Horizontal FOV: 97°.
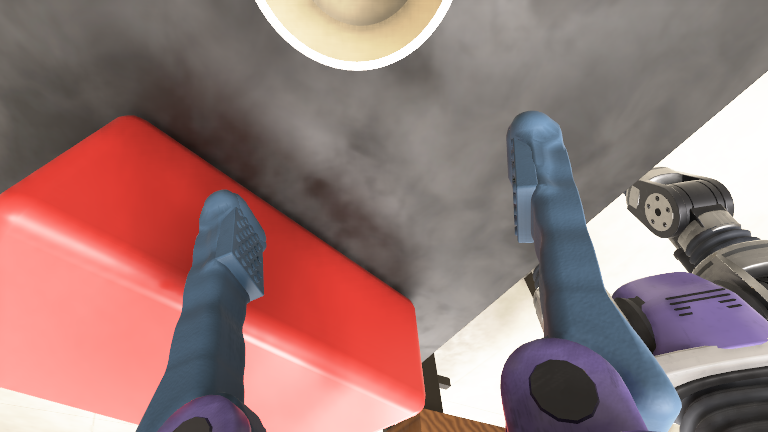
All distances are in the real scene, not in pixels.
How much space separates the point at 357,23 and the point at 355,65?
65mm

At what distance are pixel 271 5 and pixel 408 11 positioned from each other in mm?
65

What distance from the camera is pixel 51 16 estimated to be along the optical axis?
172mm

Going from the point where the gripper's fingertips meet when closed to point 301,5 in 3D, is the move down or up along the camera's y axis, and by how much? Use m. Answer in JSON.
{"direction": "up", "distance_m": 0.077}

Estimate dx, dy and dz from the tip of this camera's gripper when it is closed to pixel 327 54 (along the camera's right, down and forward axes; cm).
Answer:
(-1.7, -4.6, -1.0)

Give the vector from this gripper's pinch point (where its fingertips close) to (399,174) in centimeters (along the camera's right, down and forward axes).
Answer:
(1.4, -1.5, 10.0)

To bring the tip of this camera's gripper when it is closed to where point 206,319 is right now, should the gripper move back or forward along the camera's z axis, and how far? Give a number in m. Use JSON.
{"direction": "back", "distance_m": 0.048}

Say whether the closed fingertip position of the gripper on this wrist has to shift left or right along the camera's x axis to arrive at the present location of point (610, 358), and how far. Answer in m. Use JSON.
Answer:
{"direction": "right", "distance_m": 0.041}

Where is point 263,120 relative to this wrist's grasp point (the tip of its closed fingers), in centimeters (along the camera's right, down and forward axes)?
(-7.0, -4.5, 7.4)

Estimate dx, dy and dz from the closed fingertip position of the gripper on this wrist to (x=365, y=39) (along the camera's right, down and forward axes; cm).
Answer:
(-0.4, -6.5, 1.5)

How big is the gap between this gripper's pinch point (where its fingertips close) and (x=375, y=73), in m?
0.090

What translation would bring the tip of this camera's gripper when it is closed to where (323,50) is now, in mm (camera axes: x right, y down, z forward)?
(-19, -48, -9)

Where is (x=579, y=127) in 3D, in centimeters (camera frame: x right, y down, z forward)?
(12.5, -5.6, 21.8)

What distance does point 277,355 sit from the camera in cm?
18.7

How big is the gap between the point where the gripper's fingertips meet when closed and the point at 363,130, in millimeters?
90

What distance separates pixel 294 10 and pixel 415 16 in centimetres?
4.8

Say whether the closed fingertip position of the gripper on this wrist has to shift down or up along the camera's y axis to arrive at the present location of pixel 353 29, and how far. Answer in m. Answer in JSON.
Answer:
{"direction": "up", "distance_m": 0.078}

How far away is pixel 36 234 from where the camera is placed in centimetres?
13.3

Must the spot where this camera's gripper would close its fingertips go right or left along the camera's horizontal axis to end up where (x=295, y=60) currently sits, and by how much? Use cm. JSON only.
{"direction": "left", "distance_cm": 4.5}

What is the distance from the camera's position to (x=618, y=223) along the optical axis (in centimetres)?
129.9
